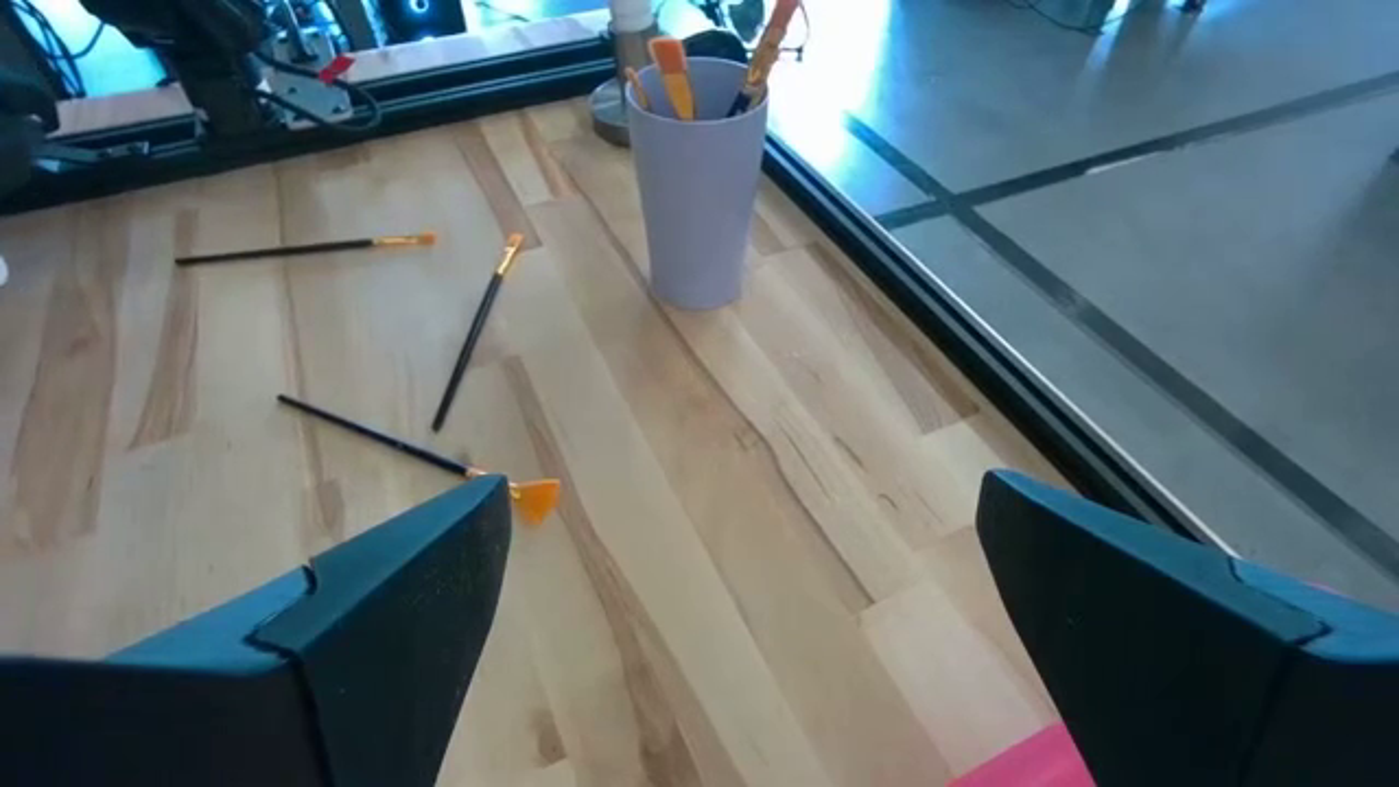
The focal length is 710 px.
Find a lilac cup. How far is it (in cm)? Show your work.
Position in the image: (698, 186)
Opposite edges: (696, 55), (696, 309)
Size in pixels = 309 − 55 = 254 px
Real size ≈ 14.4 cm
Depth = focal length × real size ÷ size in pixels = 710 × 14.4 ÷ 254 = 40.3 cm
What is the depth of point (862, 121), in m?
2.358
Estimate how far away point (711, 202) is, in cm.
38.6
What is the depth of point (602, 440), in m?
0.379
